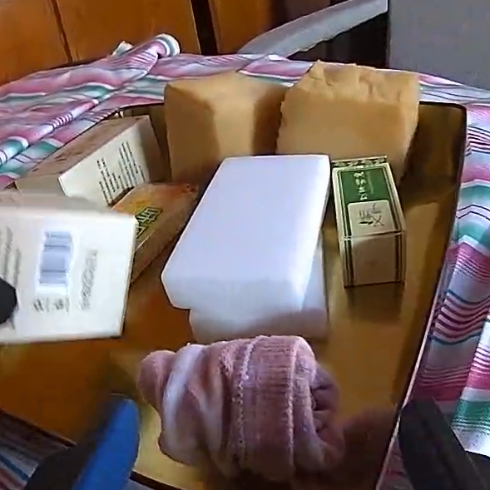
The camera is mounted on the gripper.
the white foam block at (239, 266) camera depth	20.6 centimetres
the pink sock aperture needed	5.5 centimetres
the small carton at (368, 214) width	3.1 centimetres
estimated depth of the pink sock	14.6 centimetres
